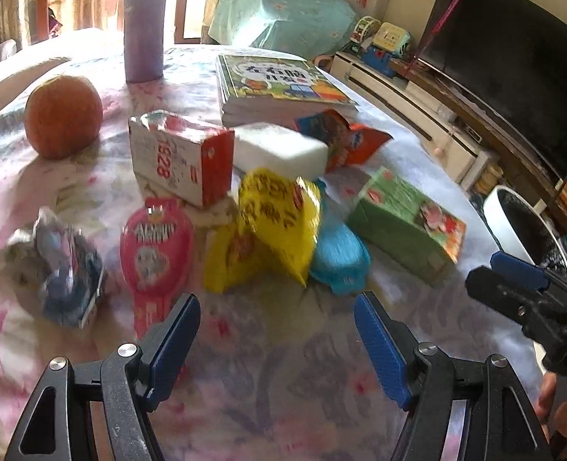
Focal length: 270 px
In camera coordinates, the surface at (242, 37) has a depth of 1453 mm.
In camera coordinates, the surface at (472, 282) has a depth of 116 mm.
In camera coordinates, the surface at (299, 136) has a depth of 209 mm.
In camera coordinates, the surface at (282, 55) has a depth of 470 mm.
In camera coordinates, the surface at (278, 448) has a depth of 102 mm.
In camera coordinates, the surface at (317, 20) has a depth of 1307 mm.
